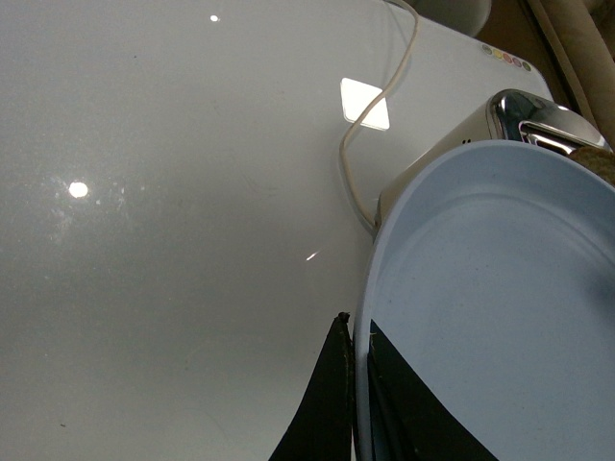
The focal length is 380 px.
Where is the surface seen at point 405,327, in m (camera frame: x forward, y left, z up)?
(0.124, -0.031, -0.029)

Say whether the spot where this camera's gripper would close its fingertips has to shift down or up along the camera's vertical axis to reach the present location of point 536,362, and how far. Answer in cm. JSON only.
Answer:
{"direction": "down", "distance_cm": 2.5}

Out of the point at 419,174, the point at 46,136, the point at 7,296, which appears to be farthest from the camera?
the point at 46,136

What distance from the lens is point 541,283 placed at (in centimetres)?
15.9

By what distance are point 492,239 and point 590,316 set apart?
0.057 meters

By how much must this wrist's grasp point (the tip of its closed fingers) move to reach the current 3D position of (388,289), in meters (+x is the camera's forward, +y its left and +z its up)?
(0.024, -0.017, 0.004)

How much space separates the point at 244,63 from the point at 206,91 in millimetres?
72

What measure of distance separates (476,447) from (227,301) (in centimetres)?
28.5

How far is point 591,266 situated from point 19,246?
1.176ft

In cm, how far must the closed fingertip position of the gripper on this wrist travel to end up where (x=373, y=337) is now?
1.7

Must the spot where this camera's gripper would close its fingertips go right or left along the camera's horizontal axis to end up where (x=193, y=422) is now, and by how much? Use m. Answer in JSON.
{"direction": "left", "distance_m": 0.094}

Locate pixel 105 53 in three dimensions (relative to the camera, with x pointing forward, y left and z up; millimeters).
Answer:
(379, 202, 182)

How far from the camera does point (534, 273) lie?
0.160 metres

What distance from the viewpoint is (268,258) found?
362 mm

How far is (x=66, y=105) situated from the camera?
13.37 inches

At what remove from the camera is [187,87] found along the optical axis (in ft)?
1.324

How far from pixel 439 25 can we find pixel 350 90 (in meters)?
0.316

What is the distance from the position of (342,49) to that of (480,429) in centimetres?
53.2

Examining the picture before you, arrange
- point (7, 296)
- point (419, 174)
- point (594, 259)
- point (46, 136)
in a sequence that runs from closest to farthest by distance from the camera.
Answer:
point (419, 174), point (594, 259), point (7, 296), point (46, 136)

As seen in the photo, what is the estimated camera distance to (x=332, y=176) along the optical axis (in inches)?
17.17

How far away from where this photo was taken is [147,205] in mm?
333

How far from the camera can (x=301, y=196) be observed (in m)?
0.406

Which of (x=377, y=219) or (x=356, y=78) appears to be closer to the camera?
(x=377, y=219)

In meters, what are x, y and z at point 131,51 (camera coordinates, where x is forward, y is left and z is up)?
(0.392, 0.182, 0.190)

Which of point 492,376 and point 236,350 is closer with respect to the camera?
point 492,376

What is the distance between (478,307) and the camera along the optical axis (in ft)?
0.457

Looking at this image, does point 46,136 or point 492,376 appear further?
point 46,136
